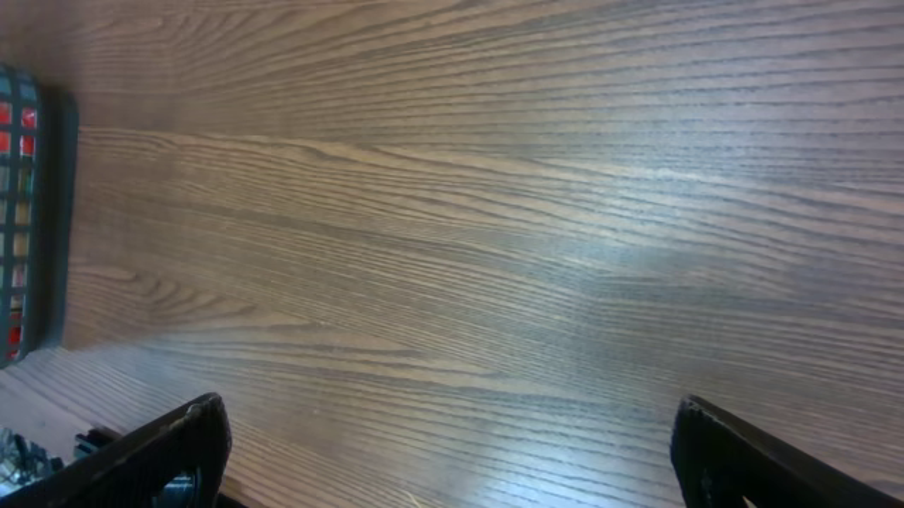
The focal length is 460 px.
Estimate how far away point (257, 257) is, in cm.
44.6
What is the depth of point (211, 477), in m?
0.089
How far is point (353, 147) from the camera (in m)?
0.399
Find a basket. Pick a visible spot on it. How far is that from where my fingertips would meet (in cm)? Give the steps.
Where the fingertips would meet: at (446, 420), depth ≈ 9.5 cm
Basket: at (38, 113), depth ≈ 51.8 cm
Forward = object depth - fingertip depth = 51.8 - 9.5 = 42.3 cm
Right of the fingertips ≈ -46.6 cm
Down from the fingertips ≈ -19.3 cm
Straight-line distance = sqrt(forward^2 + right^2 + down^2) = sqrt(42.3^2 + (-46.6)^2 + (-19.3)^2) = 65.8 cm
